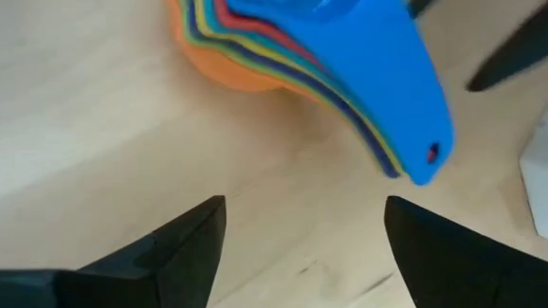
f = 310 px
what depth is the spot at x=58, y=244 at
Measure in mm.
138
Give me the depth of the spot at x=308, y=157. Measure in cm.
17.9
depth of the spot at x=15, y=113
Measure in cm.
13.2
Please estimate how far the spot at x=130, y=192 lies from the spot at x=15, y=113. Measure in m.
0.058
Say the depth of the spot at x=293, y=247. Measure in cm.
17.7
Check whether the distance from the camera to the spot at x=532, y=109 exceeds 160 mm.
Yes.
